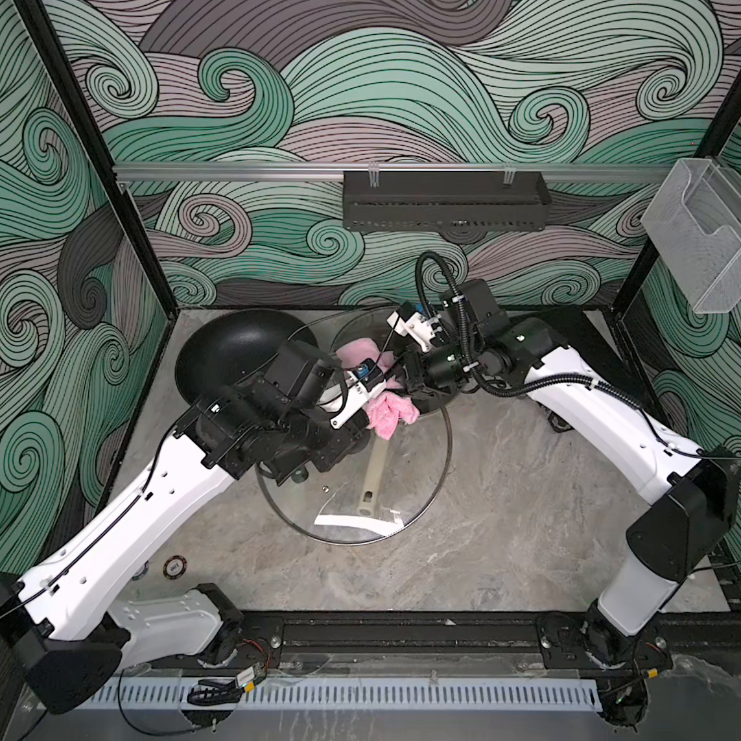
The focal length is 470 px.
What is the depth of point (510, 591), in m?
0.80
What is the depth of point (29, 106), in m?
0.77
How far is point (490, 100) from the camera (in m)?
0.88
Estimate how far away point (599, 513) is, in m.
0.89
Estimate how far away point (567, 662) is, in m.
0.73
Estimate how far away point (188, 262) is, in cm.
117.4
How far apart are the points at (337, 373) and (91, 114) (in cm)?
77.2
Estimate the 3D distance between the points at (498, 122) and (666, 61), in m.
0.29
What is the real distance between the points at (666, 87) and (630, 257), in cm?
40.4
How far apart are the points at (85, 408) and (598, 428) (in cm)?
90.9
